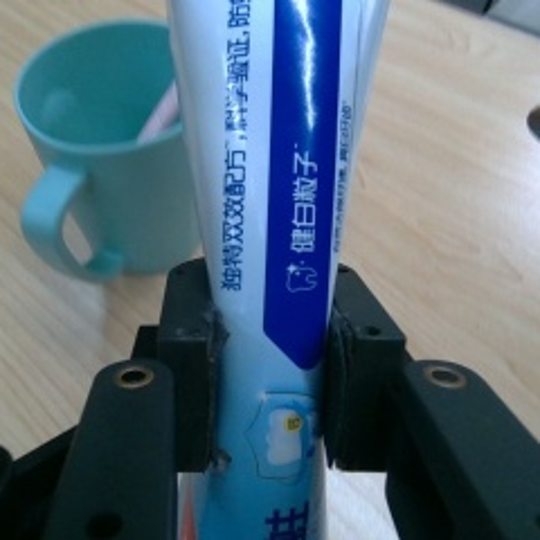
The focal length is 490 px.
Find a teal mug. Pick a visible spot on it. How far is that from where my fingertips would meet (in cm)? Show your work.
Where the fingertips would meet: at (253, 298), depth ≈ 11.2 cm
Teal mug: at (106, 158), depth ≈ 18.1 cm
Ahead = object depth − fingertip depth = 18.1 − 11.2 = 6.9 cm
Right of the fingertips ≈ -4.9 cm
Down from the fingertips ≈ -4.8 cm
Distance = √(ahead² + right² + down²) = √(6.9² + (-4.9)² + (-4.8)²) = 9.7 cm
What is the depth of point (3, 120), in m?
0.342
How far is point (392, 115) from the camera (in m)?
0.333
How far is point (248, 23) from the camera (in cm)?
7.2
